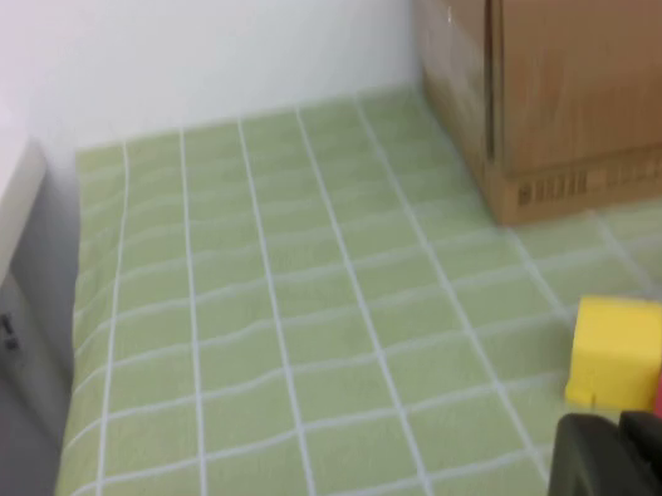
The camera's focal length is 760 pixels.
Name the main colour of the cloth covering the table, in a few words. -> Light green
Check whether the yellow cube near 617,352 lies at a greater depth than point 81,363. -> no
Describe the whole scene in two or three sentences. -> A table is covered with a light green cloth patterned with a grid of white lines, in front of a pale wall. A brown cardboard box stands at the upper right, and a yellow block sits near the right edge beside a partly visible red item. Part of a dark gripper shows in the lower right corner.
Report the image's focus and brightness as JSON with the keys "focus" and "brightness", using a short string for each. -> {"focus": "soft and blurry", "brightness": "bright"}
